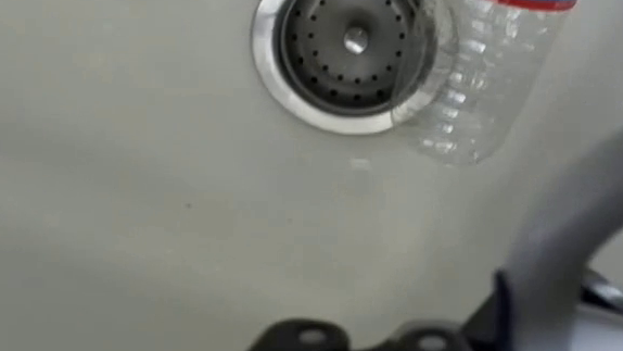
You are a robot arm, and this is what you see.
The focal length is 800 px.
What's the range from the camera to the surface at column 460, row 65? 38.9 centimetres
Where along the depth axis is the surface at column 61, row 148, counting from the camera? 50.0 centimetres
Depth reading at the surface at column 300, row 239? 52.7 centimetres
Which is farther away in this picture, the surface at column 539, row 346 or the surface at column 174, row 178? the surface at column 174, row 178
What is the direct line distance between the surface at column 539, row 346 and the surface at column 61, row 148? 42.2 centimetres
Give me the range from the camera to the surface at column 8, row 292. 51.4 centimetres
